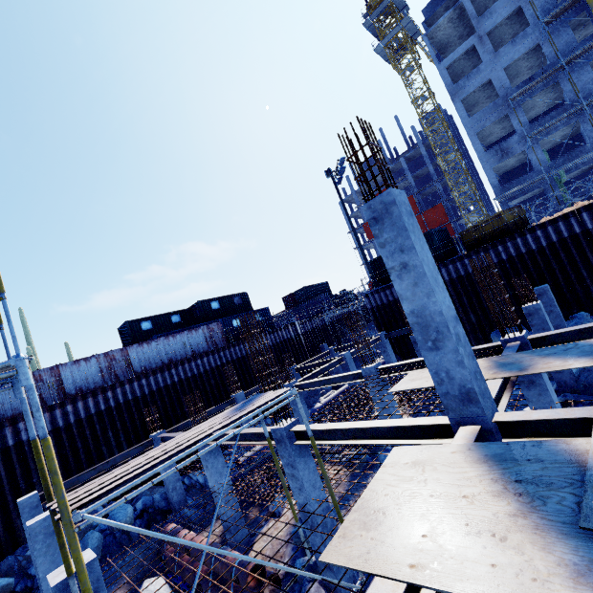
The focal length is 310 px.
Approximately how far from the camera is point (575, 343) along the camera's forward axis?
673 centimetres

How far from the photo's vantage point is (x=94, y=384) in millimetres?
19862

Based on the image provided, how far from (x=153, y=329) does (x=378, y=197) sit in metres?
27.8

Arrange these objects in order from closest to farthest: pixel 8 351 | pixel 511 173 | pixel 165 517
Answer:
pixel 8 351, pixel 165 517, pixel 511 173

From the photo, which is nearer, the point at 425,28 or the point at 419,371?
the point at 419,371

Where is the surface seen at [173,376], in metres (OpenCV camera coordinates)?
(-8.48, 5.53, 21.01)

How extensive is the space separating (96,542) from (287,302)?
39550 millimetres

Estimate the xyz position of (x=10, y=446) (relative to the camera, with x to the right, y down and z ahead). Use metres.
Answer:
(-13.88, 7.29, 14.75)

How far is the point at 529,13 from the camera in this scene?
2794 cm

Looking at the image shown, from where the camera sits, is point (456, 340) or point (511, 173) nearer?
point (456, 340)

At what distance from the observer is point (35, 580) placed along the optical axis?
12.2m

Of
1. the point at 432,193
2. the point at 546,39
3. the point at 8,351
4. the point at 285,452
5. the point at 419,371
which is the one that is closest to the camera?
the point at 8,351

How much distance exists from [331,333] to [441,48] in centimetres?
3602

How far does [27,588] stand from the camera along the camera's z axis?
12.0 m

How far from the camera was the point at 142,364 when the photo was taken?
73.0 ft

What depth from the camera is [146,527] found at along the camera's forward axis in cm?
1431

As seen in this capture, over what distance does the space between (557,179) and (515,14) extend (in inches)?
658

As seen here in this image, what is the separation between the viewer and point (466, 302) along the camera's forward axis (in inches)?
813

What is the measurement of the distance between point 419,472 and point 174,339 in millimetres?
23250

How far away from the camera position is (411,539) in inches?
123

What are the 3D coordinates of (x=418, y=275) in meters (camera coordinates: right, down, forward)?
(2.05, -0.34, 5.15)

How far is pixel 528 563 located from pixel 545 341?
7792 mm

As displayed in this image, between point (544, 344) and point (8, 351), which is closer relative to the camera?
point (8, 351)
